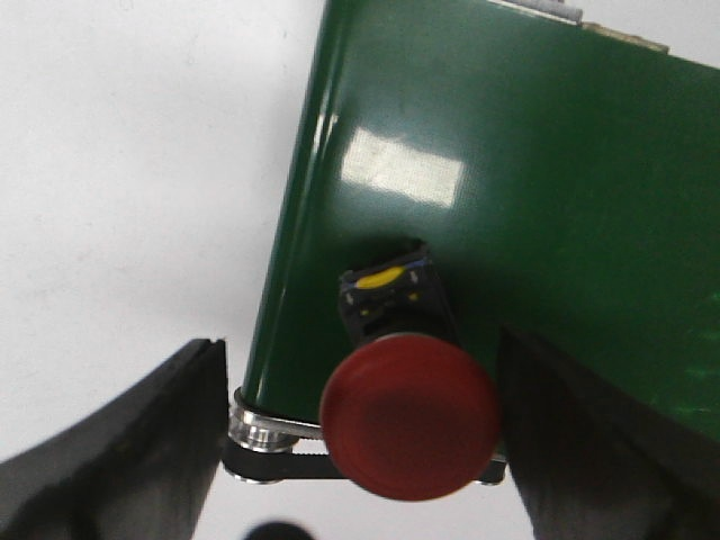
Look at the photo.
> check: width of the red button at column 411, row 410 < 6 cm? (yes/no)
yes
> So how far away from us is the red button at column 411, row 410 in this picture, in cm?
12.1 cm
